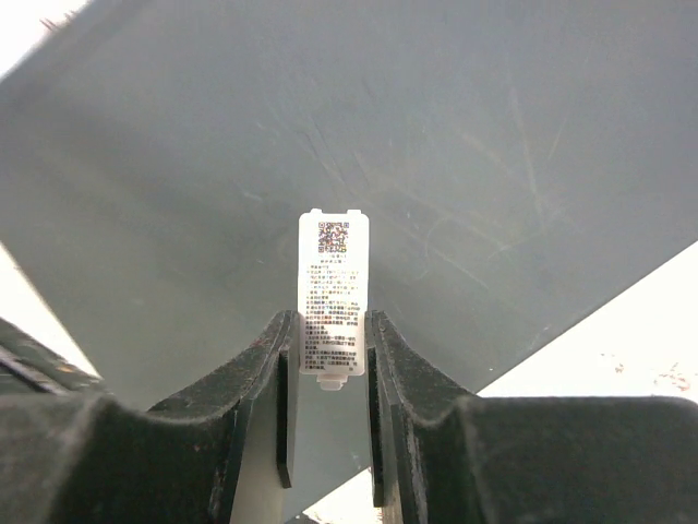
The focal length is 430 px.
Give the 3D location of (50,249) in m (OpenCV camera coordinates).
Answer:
(-0.164, -0.008, 0.230)

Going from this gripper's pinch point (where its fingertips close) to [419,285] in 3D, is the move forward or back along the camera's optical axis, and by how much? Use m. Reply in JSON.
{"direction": "forward", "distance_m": 0.070}

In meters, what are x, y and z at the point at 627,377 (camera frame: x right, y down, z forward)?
(0.168, 0.069, 0.258)

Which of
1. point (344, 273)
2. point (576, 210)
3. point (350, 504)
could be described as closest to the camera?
point (344, 273)

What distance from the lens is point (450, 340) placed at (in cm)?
21.9

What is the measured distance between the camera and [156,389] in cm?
23.1

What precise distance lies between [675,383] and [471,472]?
296 mm

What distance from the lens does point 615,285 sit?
0.21 meters

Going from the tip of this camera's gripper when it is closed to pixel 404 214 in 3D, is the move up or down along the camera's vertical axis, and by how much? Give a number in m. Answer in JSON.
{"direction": "up", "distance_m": 0.045}

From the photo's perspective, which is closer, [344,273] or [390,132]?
[344,273]

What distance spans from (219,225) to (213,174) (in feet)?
0.09

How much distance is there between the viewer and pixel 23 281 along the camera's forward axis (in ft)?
0.91

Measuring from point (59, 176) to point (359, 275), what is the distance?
0.613 ft

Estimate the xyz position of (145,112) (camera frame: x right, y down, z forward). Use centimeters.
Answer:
(-10.8, -7.9, 22.2)

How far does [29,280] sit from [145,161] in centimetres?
9.3

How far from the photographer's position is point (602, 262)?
0.696 ft

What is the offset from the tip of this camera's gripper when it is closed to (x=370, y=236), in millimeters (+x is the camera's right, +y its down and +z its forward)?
(15, -34, 70)

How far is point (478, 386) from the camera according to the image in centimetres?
22.0

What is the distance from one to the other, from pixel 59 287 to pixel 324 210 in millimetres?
152

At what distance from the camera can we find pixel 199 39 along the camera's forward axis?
218 mm

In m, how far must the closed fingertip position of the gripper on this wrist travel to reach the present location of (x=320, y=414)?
0.10

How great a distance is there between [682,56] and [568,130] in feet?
0.20

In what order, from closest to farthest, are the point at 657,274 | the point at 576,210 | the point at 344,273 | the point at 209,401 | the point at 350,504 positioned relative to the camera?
the point at 209,401 → the point at 344,273 → the point at 576,210 → the point at 657,274 → the point at 350,504

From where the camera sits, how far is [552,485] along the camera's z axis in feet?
0.10

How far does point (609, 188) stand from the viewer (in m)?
0.21

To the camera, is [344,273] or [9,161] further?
[9,161]

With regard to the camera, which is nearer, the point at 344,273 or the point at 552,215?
the point at 344,273
